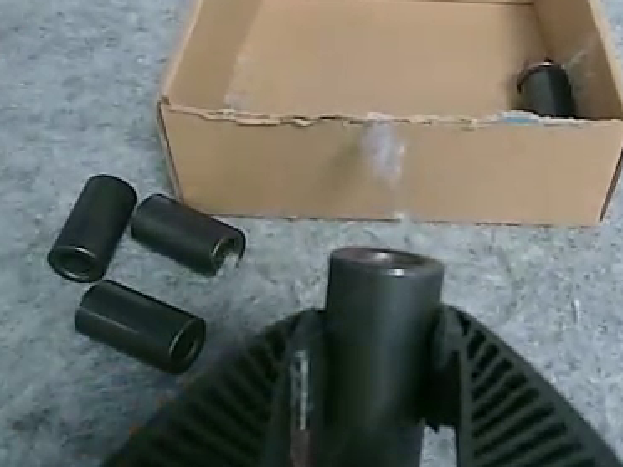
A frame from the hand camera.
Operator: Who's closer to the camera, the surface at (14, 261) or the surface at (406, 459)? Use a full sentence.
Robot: Of the surface at (14, 261) and the surface at (406, 459), the camera is closer to the surface at (406, 459).
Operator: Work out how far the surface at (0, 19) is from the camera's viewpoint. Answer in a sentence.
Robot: The camera's distance to the surface at (0, 19) comes out to 14.5 inches.
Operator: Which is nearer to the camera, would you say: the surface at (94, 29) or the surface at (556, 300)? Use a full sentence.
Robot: When the surface at (94, 29) and the surface at (556, 300) are compared by distance to the camera, the closer is the surface at (556, 300).
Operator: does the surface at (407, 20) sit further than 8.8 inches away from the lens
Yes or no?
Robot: Yes
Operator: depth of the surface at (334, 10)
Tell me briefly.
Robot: The surface at (334, 10) is at a depth of 14.3 inches.
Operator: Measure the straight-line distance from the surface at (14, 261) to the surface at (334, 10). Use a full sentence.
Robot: Taking depth into account, the surface at (14, 261) and the surface at (334, 10) are 7.3 inches apart.
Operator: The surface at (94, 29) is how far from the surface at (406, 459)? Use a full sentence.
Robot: The surface at (406, 459) and the surface at (94, 29) are 11.6 inches apart.
